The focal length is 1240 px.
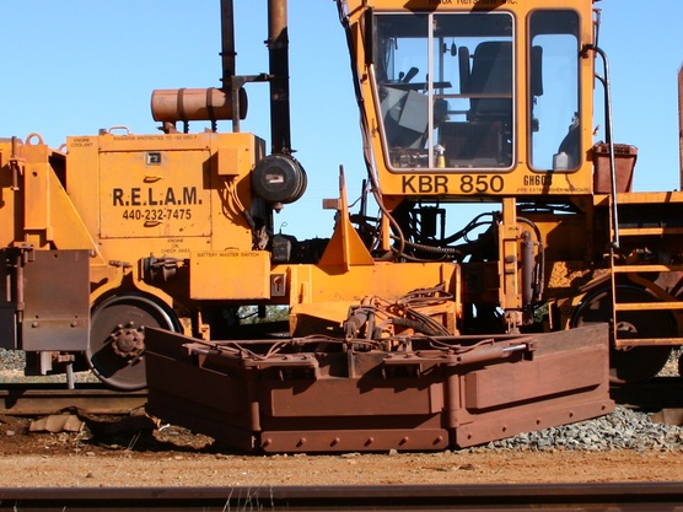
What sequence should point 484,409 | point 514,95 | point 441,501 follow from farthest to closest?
point 514,95 → point 484,409 → point 441,501

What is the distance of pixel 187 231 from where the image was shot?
10.8 metres

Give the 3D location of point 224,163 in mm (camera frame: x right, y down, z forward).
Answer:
(-976, -775, 10599)

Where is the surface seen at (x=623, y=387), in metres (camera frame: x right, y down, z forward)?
(2.33, 1.09, 10.09)

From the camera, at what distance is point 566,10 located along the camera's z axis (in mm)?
10031

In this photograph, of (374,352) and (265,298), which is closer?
(374,352)

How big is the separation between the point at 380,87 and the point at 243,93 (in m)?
1.48

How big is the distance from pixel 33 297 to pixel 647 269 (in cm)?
502

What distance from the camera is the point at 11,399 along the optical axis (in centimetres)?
1090

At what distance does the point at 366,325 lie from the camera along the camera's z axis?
29.2 ft

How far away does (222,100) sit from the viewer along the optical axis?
11.1m

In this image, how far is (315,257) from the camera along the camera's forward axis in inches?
427

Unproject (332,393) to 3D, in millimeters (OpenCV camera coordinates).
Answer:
(-56, 913, 8280)

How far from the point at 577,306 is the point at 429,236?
1441 mm

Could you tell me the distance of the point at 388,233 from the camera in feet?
33.9

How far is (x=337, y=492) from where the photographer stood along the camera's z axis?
237 inches

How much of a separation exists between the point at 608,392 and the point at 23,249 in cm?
496

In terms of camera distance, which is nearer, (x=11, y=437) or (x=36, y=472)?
(x=36, y=472)

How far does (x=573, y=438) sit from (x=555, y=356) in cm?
104

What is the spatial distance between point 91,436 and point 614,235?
4410 millimetres

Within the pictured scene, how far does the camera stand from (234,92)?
11117 mm

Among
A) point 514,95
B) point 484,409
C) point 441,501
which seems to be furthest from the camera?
point 514,95

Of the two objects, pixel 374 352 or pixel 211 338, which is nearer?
pixel 374 352
